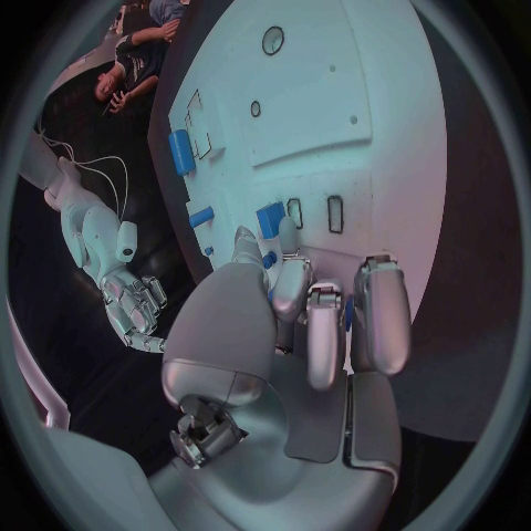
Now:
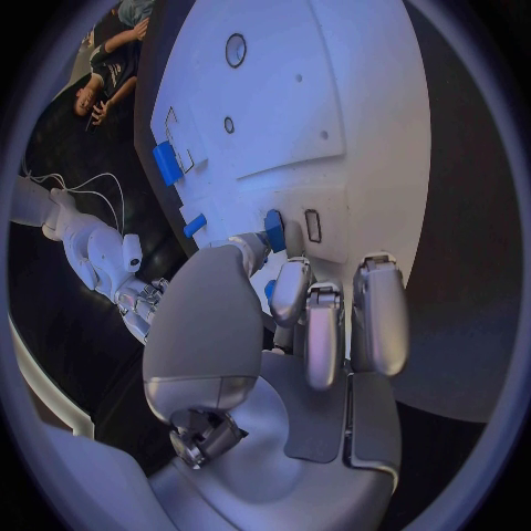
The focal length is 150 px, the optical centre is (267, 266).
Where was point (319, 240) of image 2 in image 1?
[340, 230]
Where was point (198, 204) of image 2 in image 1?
[207, 197]
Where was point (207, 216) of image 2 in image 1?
[215, 209]
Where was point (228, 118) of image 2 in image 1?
[255, 102]
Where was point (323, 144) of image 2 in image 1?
[351, 128]
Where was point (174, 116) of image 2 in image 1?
[198, 98]
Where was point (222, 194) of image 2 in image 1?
[236, 185]
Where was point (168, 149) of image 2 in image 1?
[184, 137]
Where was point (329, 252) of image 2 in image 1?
[348, 245]
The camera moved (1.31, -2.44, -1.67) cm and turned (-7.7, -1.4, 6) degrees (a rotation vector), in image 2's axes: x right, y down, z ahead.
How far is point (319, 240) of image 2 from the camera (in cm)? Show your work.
Same point in image 1: (340, 230)
Lens distortion: too large to triangulate
Depth by eye ~ 11.7 cm
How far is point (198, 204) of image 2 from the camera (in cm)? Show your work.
Same point in image 1: (207, 197)
Lens distortion: too large to triangulate
Depth by eye ~ 21.6 cm
